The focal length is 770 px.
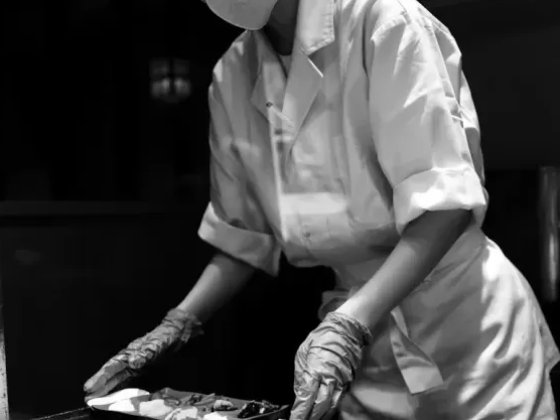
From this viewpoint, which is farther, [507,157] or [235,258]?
[507,157]

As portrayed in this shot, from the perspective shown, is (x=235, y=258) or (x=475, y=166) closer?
(x=475, y=166)

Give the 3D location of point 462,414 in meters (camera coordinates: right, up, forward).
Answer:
(0.33, -0.37, 1.37)

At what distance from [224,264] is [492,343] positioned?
2.06 ft

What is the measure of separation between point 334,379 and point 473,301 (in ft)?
1.29

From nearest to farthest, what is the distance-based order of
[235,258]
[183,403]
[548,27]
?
[183,403] → [235,258] → [548,27]

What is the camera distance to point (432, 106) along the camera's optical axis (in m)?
1.26

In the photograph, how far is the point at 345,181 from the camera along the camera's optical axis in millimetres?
1416

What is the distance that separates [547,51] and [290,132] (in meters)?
1.37

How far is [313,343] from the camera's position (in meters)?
1.22

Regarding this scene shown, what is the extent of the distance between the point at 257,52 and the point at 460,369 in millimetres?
740

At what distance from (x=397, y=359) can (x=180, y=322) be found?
1.63 feet

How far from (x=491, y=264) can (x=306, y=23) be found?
57cm

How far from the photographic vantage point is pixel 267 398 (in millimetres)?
2500

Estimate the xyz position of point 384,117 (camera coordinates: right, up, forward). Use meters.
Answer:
(0.18, 0.16, 1.30)

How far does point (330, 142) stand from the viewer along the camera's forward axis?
1433 mm

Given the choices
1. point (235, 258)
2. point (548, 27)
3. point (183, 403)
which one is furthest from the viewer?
point (548, 27)

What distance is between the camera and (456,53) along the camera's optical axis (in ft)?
4.74

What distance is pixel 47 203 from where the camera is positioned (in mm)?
1986

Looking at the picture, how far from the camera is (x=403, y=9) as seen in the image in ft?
4.39

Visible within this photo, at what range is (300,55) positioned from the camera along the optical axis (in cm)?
143

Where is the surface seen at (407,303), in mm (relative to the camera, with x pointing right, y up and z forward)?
(241, -177, 1438)

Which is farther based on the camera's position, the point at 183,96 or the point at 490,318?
the point at 183,96
